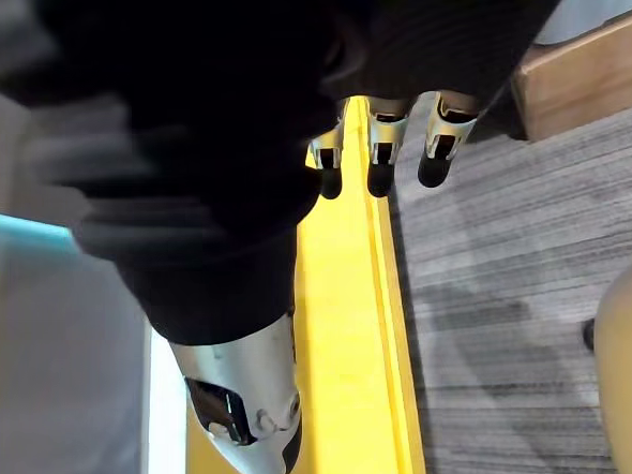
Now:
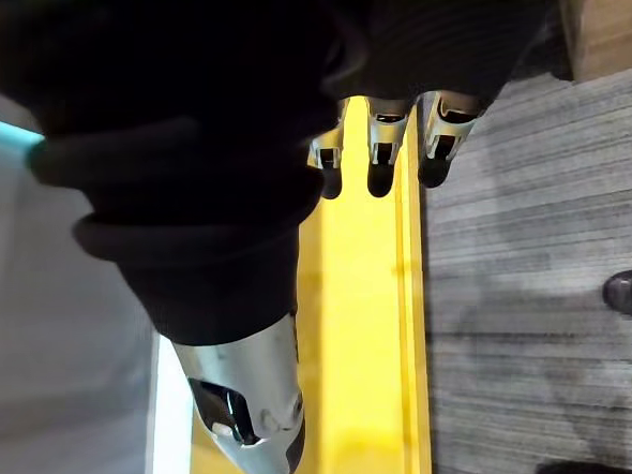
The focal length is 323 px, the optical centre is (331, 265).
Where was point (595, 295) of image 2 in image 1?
[576, 342]
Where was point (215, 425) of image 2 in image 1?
on the gripper
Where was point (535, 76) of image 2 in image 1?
[491, 138]
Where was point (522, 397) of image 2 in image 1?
[521, 451]
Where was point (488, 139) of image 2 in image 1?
[456, 196]
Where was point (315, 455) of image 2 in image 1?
out of view
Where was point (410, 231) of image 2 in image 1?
[392, 291]
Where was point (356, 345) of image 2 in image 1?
[347, 416]
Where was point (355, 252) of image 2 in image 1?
[339, 319]
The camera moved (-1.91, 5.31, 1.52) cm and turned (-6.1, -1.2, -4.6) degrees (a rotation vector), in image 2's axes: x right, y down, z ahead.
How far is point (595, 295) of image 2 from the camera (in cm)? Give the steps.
In image 1: (576, 342)
Lens distortion: small
Without the rotation = (576, 342) rotated by (6.1, 1.2, 4.6) degrees = (575, 327)
Parallax in y = 327 - 295 = 32 px
Pixels from centre = 327 - 265 = 62 px
Depth = (focal length * move down - pixels from centre * move ahead) / parallax = (323 * 5.31 - 62 * 1.52) / 32 = (1715.13 - 94.24) / 32 = 1620.89 / 32 = 50.7 cm
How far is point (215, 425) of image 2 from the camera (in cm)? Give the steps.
In image 1: it moves with the camera, so can't triangulate
Depth: about 6.5 cm
